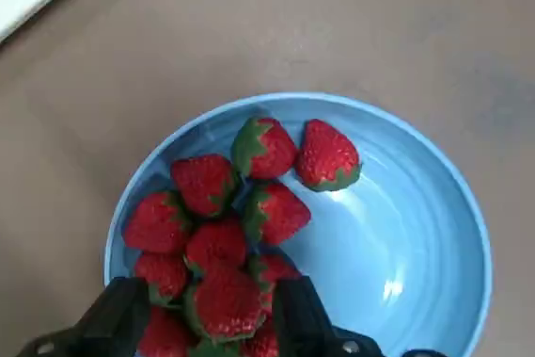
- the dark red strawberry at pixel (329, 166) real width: 3cm
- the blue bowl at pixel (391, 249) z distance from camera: 20cm
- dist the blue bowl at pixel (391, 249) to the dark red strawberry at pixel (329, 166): 7cm
